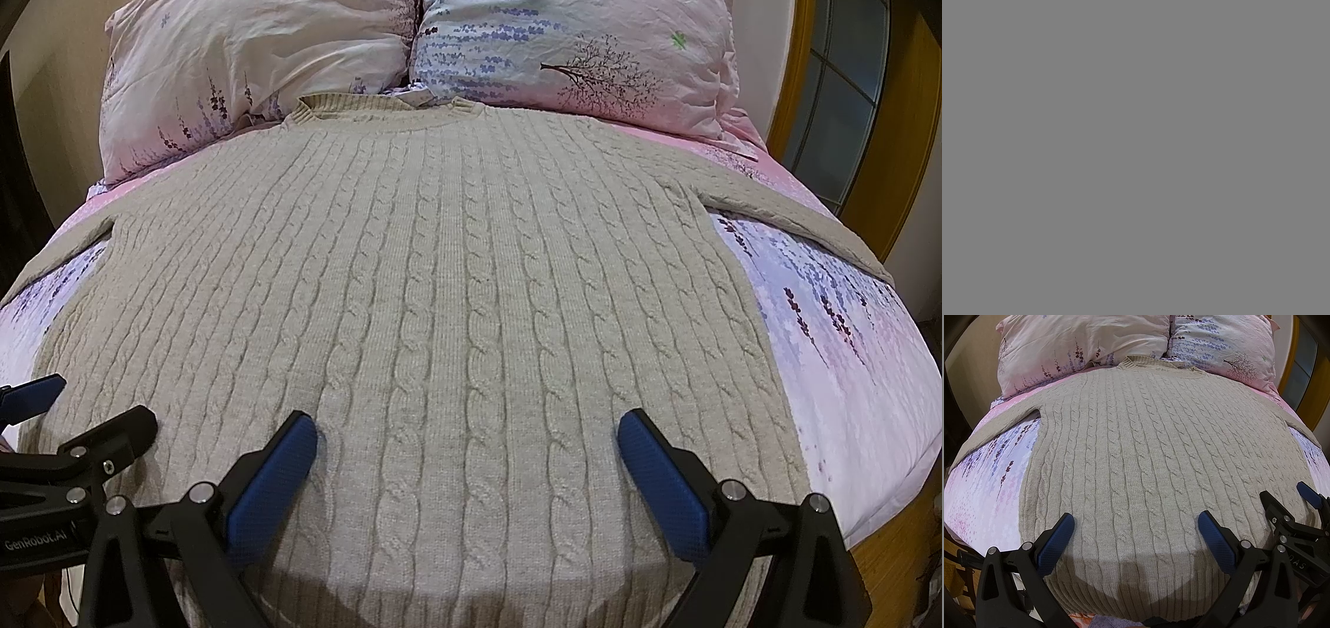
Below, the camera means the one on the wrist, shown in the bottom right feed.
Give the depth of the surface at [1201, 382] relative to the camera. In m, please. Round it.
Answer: 0.27 metres
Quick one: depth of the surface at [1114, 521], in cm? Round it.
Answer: 11 centimetres
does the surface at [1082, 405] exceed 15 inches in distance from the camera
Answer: no
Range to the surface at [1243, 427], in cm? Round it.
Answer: 18 centimetres
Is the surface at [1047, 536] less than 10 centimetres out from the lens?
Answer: yes
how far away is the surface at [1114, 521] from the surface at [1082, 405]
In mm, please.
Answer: 172 millimetres
